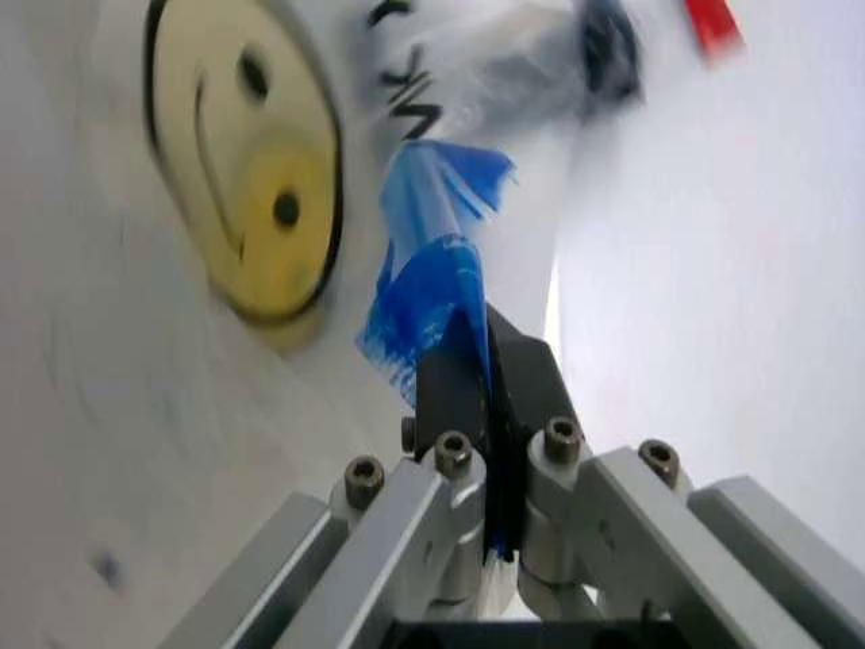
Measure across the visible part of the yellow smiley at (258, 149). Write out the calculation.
Actual size ≈ 12.1 cm
Edges: (169, 184), (337, 120)
Size in pixels = √((337 − 169)² + (184 − 120)²) = 180 px
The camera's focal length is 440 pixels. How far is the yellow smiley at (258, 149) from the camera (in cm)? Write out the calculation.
Depth = focal length × actual size / size in pixels = 440 × 12.1 / 180 = 29.6 cm
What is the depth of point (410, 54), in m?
0.28
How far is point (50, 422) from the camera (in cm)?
29.1
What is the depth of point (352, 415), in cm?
22.9
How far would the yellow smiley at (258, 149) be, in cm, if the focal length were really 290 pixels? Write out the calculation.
Depth = focal length × actual size / size in pixels = 290 × 12.1 / 180 = 19.5 cm
